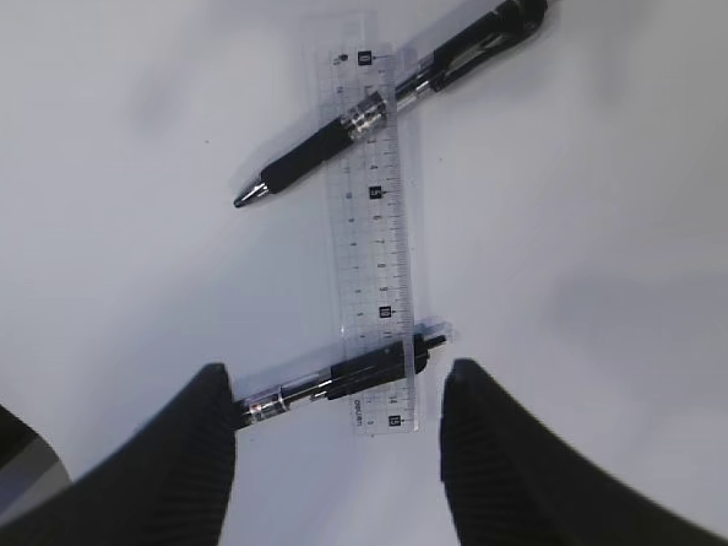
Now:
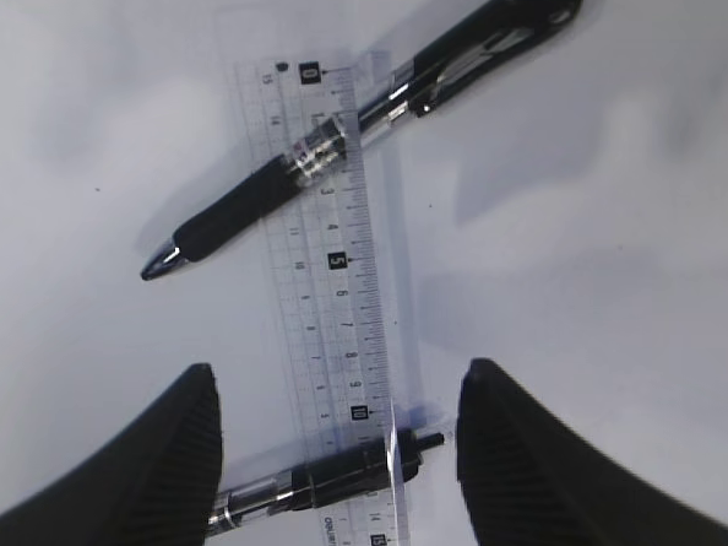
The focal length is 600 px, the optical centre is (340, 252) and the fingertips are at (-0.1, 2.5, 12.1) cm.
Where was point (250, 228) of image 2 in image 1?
[316, 169]
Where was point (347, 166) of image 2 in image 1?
[386, 123]
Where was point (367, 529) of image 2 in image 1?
[386, 410]
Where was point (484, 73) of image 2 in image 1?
[481, 62]
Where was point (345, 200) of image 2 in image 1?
[383, 148]
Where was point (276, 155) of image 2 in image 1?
[338, 115]
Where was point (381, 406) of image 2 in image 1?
[401, 309]
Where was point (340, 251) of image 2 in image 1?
[378, 186]
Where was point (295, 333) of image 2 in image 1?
[342, 248]
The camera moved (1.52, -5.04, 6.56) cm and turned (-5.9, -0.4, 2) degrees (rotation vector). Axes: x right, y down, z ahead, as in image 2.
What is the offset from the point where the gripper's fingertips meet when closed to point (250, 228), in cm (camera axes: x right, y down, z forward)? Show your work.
Match in image 1: (316, 169)
Lens distortion: small
Without the rotation = (316, 169) rotated by (5.9, 0.4, -2) degrees = (316, 106)
Disparity in y = 106 − 228 = -122 px
Pixels from centre = 106 − 252 = -146 px
Depth = (focal length × move down − pixels from centre × move ahead) / disparity = (600 × (-5.04) − (-146) × 6.56) / (-122) = (-3024 − (-957.76)) / (-122) = -2066.24 / (-122) = 16.9 cm
Right of the camera = (x − centre x) × depth / focal length = (250 − 340) × 16.9 / 600 = -2.5 cm
Down from the camera = (y − centre y) × depth / focal length = (228 − 252) × 16.9 / 600 = -0.7 cm
From the fingertips = (right, down, depth) − fingertips = (-2.5, -0.7, 16.9) − (-0.1, 2.5, 12.1) = (-2.4, -3.2, 4.8) cm
Between the fingers? no
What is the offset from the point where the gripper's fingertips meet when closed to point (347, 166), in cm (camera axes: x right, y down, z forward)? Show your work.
Match in image 1: (386, 123)
Lens distortion: small
Without the rotation = (386, 123) rotated by (5.9, 0.4, -2) degrees = (386, 55)
Disparity in y = 55 − 166 = -111 px
Pixels from centre = 55 − 252 = -197 px
Depth = (focal length × move down − pixels from centre × move ahead) / disparity = (600 × (-5.04) − (-197) × 6.56) / (-111) = (-3024 − (-1292.32)) / (-111) = -1731.68 / (-111) = 15.6 cm
Right of the camera = (x − centre x) × depth / focal length = (347 − 340) × 15.6 / 600 = 0.2 cm
Down from the camera = (y − centre y) × depth / focal length = (166 − 252) × 15.6 / 600 = -2.2 cm
From the fingertips = (right, down, depth) − fingertips = (0.2, -2.2, 15.6) − (-0.1, 2.5, 12.1) = (0.3, -4.7, 3.5) cm
Between the fingers? no
